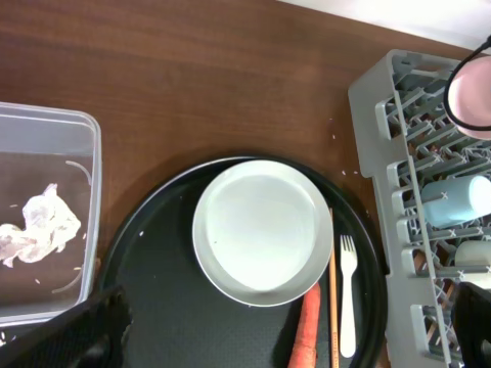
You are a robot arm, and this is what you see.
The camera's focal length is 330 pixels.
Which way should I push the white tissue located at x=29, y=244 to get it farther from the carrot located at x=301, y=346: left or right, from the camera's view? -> Left.
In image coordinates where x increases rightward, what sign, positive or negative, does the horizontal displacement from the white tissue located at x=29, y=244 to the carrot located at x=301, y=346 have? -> Positive.
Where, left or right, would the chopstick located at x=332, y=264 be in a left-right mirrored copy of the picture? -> Left.
